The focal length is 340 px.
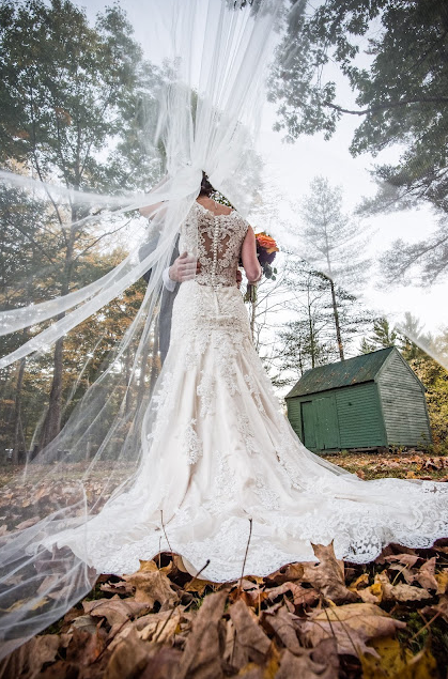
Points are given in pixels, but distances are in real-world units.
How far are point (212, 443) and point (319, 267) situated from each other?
1.66 meters

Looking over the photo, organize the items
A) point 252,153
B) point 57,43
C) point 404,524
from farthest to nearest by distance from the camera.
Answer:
point 252,153 > point 57,43 > point 404,524

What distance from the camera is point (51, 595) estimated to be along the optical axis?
1.08 meters

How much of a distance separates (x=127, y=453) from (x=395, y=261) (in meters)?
2.11

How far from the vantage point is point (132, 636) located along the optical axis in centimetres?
64

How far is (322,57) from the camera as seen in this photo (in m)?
2.09

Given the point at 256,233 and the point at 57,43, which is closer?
the point at 57,43

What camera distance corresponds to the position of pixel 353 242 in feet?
7.72

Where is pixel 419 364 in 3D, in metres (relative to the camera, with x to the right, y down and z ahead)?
(8.32, 1.04, 14.33)

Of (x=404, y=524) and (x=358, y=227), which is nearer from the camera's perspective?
(x=404, y=524)

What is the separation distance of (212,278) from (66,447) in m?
1.70

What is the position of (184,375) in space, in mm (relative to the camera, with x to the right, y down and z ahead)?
(-302, 278, 2578)

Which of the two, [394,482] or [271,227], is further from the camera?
[271,227]

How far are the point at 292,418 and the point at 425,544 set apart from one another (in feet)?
47.5

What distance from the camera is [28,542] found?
147 cm

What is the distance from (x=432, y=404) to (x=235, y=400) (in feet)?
50.3

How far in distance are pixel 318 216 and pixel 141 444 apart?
2.12 m

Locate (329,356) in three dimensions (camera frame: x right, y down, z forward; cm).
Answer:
(567, 91, 1806)

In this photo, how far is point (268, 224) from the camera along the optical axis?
293cm

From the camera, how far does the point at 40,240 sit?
1860 mm

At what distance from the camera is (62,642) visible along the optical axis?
2.90 ft

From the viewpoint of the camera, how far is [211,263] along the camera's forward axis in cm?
292

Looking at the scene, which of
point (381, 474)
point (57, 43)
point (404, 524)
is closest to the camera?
point (404, 524)
